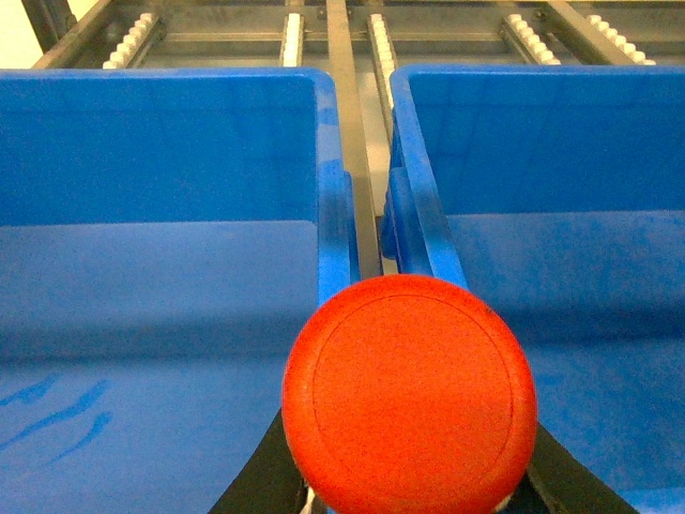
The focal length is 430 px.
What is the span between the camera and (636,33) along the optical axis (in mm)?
923

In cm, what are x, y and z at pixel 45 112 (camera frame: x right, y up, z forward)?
(-24.2, 12.4, 34.0)

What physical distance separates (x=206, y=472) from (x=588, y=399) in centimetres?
28.7

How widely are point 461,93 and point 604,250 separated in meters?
0.23

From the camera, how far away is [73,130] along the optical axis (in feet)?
1.16

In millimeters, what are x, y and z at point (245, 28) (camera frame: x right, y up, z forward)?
(-215, 485, 863)

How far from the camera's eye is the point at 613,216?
1.527 feet

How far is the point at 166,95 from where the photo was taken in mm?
334

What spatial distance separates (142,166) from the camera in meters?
0.38

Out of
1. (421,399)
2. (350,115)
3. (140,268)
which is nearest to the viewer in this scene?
(421,399)

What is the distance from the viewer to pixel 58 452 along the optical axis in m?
0.30

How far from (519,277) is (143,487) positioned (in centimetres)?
35.0

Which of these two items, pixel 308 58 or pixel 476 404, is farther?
pixel 308 58

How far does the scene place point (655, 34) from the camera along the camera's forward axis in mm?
927

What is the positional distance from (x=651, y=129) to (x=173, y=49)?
830mm

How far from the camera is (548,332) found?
1.241 ft

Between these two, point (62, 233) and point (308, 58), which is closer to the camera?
point (62, 233)

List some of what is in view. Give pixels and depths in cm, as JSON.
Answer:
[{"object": "red button", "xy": [409, 395], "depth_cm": 6.2}, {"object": "metal rail", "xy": [353, 161], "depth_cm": 48.9}]
